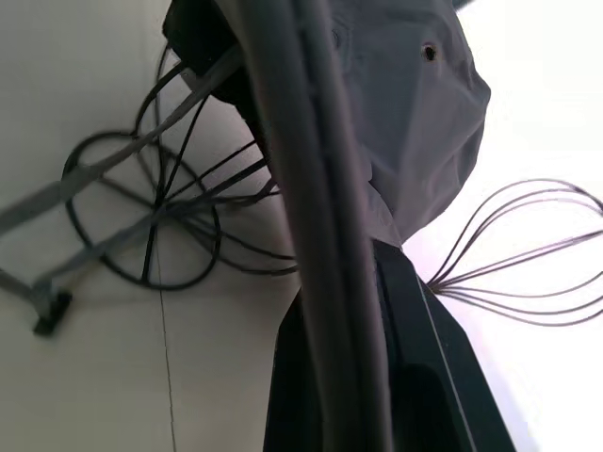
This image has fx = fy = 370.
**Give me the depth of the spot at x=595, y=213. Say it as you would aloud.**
Four hundred ninety millimetres.

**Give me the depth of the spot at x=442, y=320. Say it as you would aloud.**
Sixty-six millimetres.

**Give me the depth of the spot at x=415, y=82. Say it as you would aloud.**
One hundred fifty millimetres.

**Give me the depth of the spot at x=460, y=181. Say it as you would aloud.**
Two hundred twenty-five millimetres.

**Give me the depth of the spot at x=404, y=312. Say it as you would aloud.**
Sixty-seven millimetres.

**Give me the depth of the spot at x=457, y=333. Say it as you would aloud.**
Sixty-five millimetres.

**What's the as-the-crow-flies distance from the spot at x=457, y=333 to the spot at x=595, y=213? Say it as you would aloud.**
Five hundred sixty-five millimetres.

